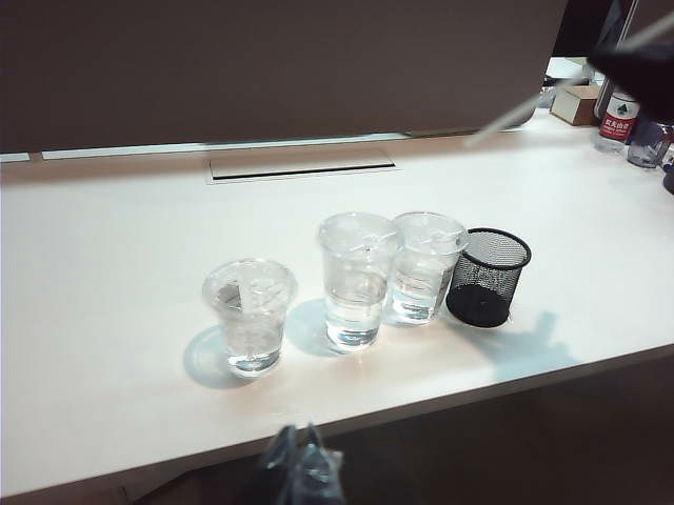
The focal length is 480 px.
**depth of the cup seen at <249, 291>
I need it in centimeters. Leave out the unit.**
51.2

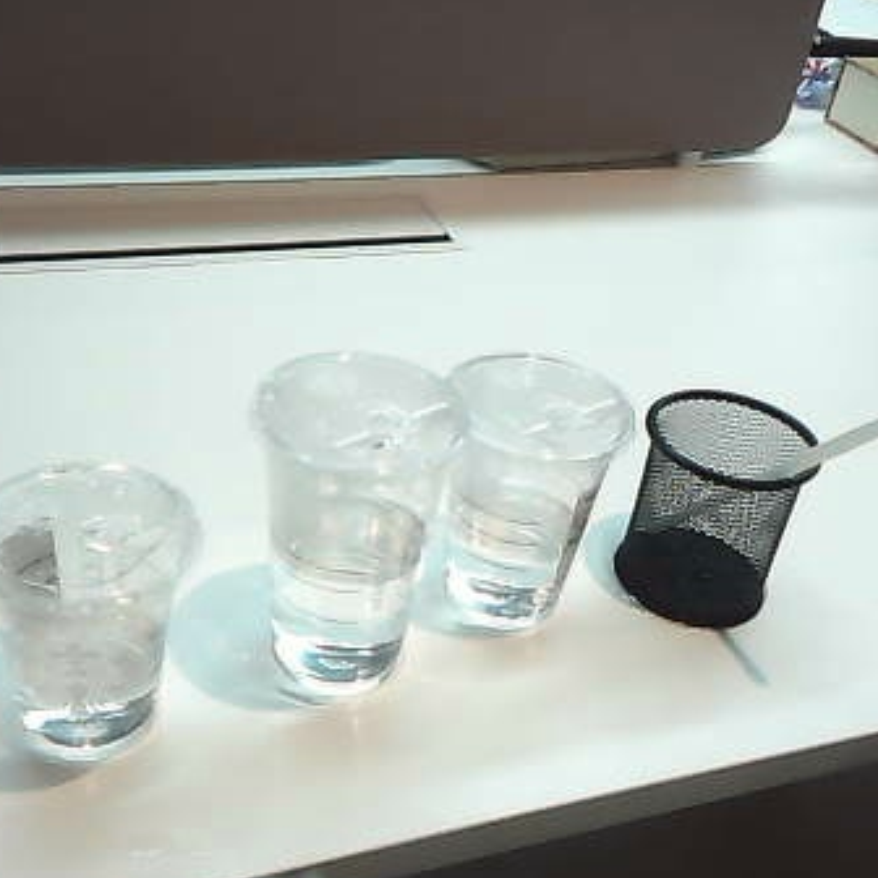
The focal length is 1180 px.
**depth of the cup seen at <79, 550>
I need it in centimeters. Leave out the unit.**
50.6

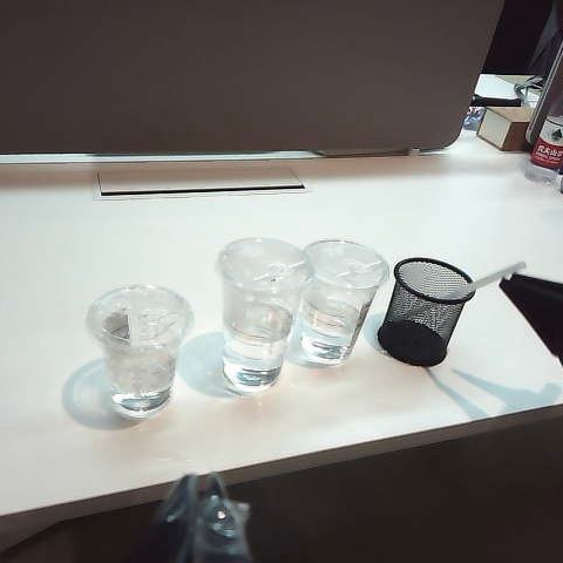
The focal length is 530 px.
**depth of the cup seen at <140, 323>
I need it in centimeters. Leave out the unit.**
51.1

